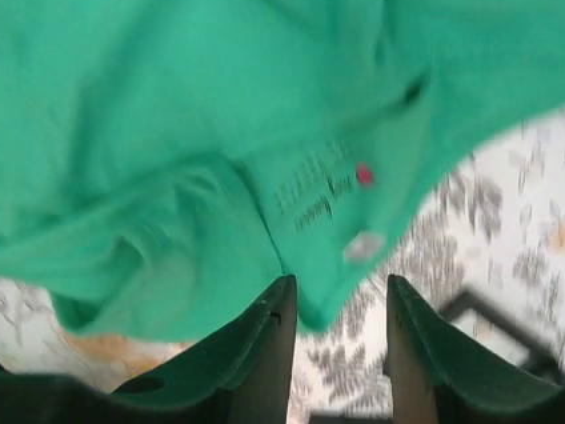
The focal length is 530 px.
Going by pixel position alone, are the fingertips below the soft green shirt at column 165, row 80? yes
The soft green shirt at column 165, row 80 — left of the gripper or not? yes
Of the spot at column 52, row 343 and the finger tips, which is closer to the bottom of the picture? the spot at column 52, row 343
